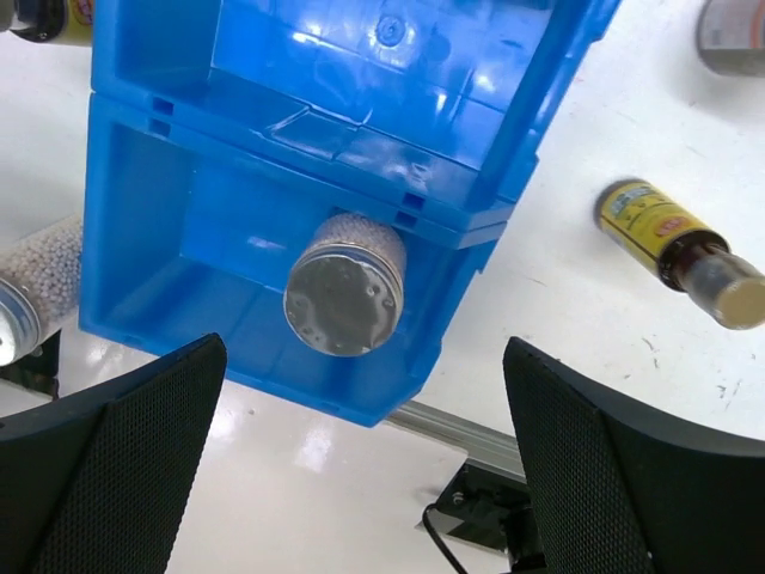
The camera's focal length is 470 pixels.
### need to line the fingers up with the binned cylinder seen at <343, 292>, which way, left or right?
left

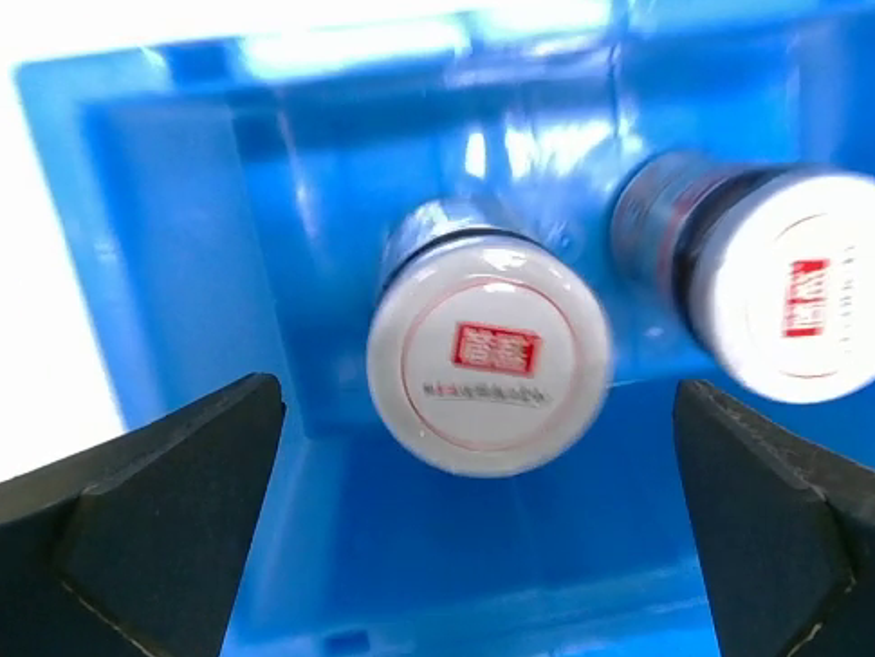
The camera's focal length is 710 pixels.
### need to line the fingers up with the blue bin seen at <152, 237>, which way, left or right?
left

